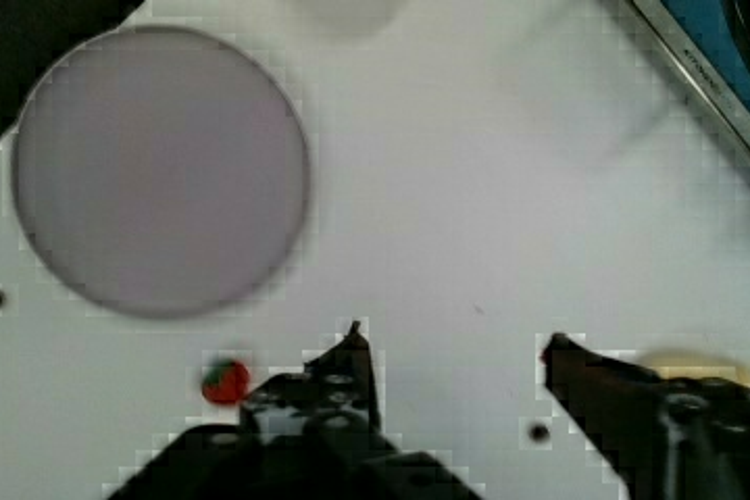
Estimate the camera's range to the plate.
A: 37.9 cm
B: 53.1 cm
B: 53.1 cm
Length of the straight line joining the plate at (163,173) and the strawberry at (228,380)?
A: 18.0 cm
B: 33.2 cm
A: 18.0 cm
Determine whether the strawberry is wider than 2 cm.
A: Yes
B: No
A: Yes
